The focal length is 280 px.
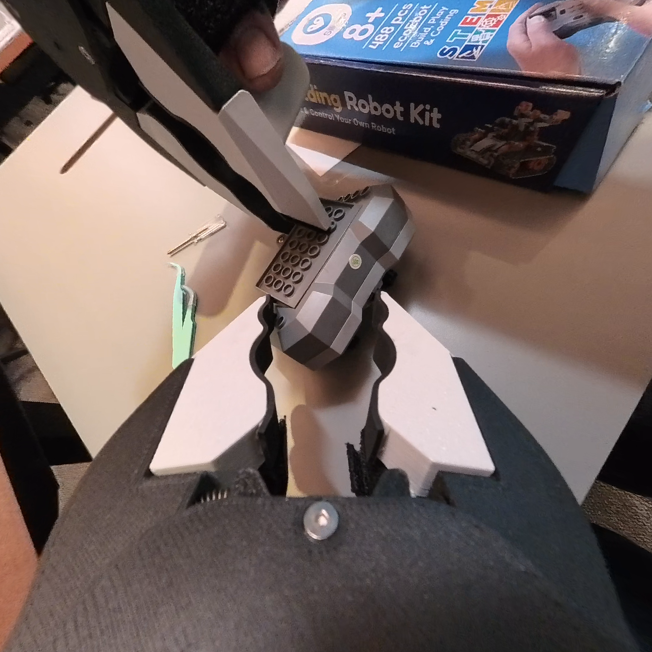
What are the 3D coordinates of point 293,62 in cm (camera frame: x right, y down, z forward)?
(-1.4, -11.7, 12.4)

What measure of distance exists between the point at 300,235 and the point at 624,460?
407 mm

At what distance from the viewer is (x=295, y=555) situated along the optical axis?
45mm

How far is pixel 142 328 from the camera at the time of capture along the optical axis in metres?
0.23

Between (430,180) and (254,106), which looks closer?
(254,106)

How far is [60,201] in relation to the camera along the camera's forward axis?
1.113 ft

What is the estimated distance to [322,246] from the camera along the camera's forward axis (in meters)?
0.14

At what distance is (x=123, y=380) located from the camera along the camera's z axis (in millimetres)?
219

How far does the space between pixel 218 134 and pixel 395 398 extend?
118 millimetres

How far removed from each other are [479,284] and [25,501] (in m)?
0.33

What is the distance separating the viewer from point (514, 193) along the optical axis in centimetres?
18.1

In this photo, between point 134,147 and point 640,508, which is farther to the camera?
point 640,508

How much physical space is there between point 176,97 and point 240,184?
45mm

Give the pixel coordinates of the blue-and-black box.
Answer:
(477, 83)

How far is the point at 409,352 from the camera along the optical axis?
94 mm

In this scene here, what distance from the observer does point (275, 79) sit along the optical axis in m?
0.11

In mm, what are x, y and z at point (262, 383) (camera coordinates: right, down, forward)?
(-19, 17, 82)

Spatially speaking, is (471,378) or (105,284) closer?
(471,378)
